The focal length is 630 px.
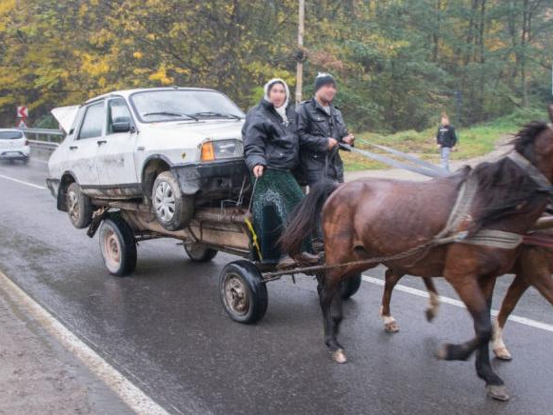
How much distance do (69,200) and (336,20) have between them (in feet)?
59.4

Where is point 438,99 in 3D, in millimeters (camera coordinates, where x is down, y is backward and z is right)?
(-6231, -35935, 9332)

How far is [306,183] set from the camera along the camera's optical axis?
6.51m

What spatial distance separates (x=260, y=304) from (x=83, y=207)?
376cm

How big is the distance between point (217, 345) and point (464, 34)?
127 feet

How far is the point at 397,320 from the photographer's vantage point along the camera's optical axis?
6.26m

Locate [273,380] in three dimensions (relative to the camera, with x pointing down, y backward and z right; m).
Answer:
(1.33, -4.83, -0.02)

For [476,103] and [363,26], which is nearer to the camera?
[363,26]

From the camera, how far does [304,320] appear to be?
6369 millimetres

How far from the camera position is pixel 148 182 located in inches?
282

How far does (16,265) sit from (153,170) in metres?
3.02

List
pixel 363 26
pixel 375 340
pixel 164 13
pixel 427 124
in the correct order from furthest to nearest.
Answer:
pixel 427 124 > pixel 363 26 > pixel 164 13 > pixel 375 340

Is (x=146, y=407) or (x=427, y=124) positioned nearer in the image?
(x=146, y=407)

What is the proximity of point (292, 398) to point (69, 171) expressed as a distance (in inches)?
222

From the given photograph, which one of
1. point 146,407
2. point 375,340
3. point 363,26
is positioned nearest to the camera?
point 146,407

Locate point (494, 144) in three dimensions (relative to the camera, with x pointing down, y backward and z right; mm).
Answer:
(-2630, -25797, 9056)

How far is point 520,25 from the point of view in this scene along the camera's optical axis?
38.5 m

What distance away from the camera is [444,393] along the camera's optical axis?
4.52 metres

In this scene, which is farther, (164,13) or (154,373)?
(164,13)

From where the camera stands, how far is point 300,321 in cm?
634

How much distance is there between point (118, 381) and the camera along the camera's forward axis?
4.81 meters

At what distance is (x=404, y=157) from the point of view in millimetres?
5622

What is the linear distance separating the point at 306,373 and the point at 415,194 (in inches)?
64.9
